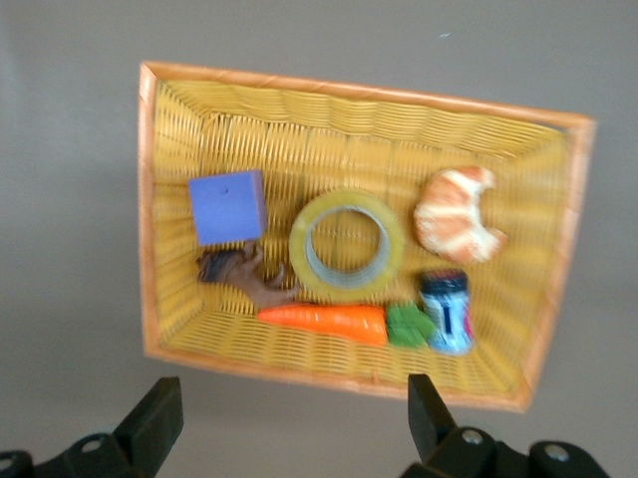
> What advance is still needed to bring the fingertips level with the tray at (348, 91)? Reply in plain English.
About 179mm along the axis.
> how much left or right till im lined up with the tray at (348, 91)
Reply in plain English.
About 35mm to the right, I think.
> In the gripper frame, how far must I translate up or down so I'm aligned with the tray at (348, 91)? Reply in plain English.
Just 166mm up.
